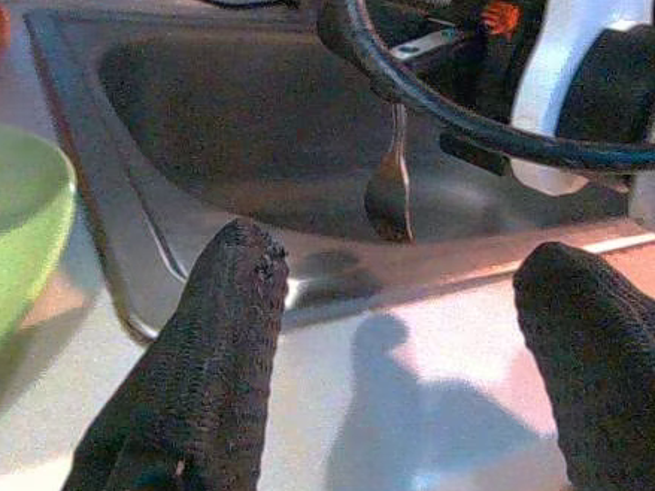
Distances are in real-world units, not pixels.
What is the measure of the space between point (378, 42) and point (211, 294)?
0.066 meters

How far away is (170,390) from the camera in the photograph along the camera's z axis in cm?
6.6

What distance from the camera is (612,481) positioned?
7.1 centimetres

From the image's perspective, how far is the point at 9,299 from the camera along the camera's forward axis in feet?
0.577

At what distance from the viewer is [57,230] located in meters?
0.205

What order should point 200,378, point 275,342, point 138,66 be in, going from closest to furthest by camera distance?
point 200,378 < point 275,342 < point 138,66

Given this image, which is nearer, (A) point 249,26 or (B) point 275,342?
(B) point 275,342

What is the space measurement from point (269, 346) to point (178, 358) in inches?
0.89

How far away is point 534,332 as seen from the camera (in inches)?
3.78

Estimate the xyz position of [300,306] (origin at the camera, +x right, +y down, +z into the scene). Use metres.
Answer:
(-0.009, 0.021, 0.206)

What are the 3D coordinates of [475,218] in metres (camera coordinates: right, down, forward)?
(0.164, -0.029, 0.663)

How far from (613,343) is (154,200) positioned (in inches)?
8.37

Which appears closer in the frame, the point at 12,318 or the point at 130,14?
the point at 12,318

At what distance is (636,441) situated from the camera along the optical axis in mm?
67

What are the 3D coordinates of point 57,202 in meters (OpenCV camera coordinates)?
(-0.096, -0.015, 0.218)

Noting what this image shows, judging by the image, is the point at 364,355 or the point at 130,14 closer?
the point at 364,355

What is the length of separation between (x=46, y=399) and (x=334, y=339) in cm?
8.4

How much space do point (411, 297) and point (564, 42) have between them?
3.99 inches

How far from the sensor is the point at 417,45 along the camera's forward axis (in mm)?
175

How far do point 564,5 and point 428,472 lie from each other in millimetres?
130

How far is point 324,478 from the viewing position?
15.6cm

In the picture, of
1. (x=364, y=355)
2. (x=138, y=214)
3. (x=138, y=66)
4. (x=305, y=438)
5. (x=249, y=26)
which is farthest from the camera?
(x=249, y=26)

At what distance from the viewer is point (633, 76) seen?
0.151m
